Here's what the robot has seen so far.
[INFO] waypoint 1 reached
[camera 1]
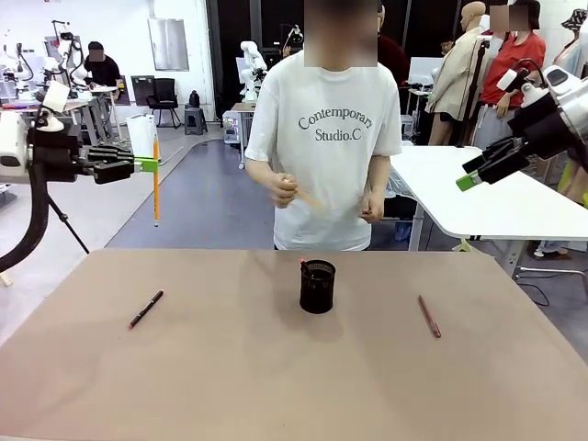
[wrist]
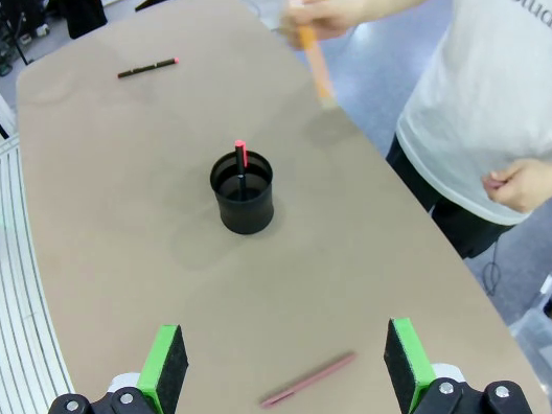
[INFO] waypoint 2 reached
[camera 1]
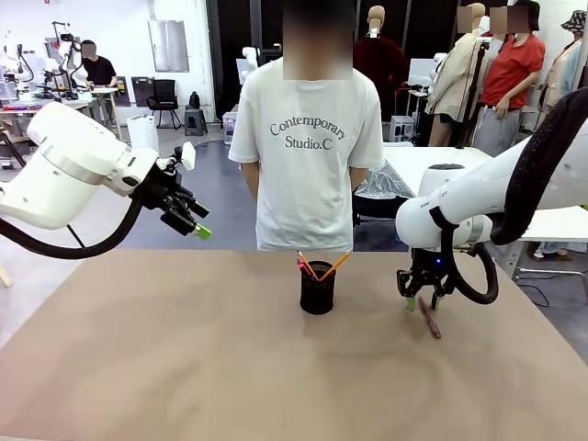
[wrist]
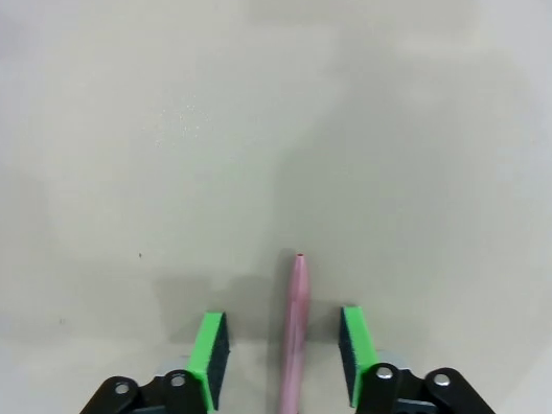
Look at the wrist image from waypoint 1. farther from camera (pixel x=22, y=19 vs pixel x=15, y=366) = pixel x=22, y=19
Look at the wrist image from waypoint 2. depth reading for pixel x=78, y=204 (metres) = 0.136
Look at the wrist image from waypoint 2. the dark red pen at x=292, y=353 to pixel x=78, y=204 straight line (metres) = 0.110
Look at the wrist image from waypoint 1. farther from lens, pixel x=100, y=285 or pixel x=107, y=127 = pixel x=107, y=127
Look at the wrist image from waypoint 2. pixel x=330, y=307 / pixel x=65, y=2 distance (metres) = 0.160
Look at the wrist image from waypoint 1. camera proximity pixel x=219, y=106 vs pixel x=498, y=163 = pixel x=498, y=163
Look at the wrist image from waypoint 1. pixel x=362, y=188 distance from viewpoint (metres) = 0.597
